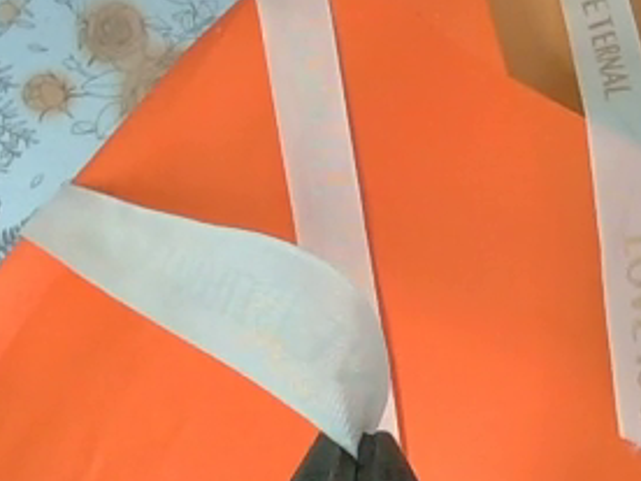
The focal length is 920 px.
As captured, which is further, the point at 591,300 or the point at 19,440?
the point at 19,440

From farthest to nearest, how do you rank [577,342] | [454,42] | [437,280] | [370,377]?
1. [454,42]
2. [437,280]
3. [577,342]
4. [370,377]

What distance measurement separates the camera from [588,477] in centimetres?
28.0

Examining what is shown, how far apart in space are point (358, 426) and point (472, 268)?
0.566 feet

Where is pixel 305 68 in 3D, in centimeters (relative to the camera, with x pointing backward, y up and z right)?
(-34.3, 6.2, -0.5)

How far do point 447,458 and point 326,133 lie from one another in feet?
0.407

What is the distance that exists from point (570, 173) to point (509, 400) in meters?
0.079

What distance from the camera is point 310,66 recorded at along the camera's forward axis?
343mm

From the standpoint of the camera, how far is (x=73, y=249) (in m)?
0.328

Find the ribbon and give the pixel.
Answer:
(249, 300)

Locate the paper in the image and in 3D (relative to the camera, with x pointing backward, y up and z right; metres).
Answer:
(505, 312), at (-0.299, -0.024, 0.061)

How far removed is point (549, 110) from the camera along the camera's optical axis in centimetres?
31.4

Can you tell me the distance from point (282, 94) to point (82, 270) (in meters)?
0.096

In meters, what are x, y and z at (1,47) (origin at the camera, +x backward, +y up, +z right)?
(-0.418, 0.084, -0.140)

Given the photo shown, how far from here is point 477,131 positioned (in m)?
0.320

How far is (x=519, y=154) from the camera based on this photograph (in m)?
0.313

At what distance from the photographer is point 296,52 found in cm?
34.6

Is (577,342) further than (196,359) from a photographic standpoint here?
No

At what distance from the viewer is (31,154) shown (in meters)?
0.401
